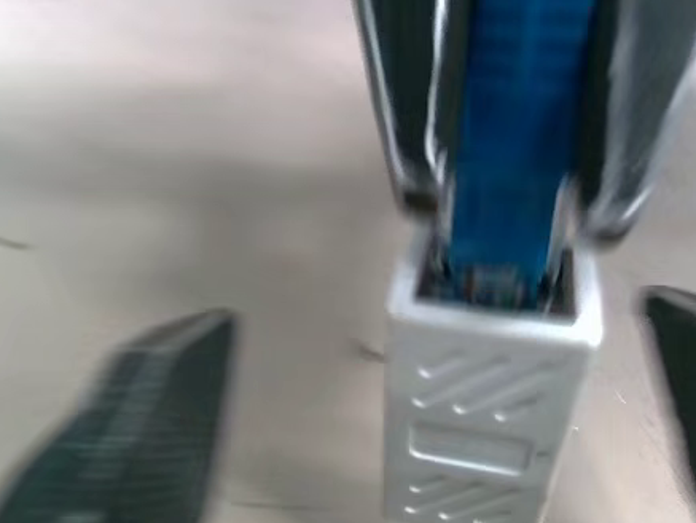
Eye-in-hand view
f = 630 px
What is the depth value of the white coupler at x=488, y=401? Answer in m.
0.080 metres.
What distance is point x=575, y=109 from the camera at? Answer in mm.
60 millimetres.
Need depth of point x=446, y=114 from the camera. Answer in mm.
62 millimetres.
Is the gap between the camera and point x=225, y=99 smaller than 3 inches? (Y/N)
N.
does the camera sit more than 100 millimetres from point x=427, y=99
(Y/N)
N.
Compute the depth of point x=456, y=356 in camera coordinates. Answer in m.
0.078 metres.
